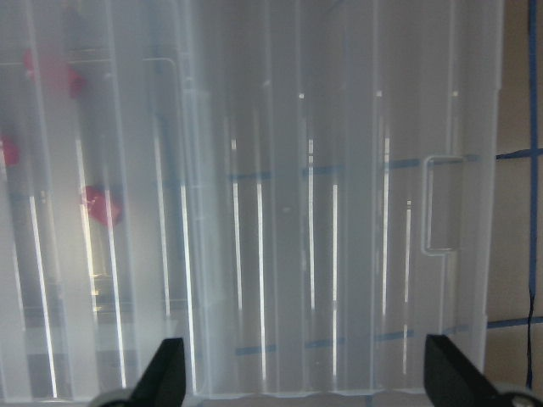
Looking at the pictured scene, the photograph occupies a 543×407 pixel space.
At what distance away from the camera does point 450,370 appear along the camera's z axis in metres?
0.12

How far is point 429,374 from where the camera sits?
14.3 centimetres

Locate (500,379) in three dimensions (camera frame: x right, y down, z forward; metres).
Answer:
(0.329, 0.263, 0.573)

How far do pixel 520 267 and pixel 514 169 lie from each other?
0.460 ft

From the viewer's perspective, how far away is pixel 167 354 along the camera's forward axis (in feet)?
0.43

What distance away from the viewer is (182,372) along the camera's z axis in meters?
0.14

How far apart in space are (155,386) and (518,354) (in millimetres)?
624

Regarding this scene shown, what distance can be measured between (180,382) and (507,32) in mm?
567

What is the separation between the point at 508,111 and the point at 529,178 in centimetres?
9.6

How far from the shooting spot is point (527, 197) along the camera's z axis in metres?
0.54

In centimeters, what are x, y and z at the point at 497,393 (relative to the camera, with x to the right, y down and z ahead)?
(6.4, 5.5, 11.2)

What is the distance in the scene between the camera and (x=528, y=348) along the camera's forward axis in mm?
569

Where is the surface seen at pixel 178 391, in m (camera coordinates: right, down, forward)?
(-0.034, 0.066, 0.136)

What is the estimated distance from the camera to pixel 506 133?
521mm

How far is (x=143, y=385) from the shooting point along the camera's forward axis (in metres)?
0.11

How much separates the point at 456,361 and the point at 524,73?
0.52 m

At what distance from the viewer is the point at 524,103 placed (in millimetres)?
517
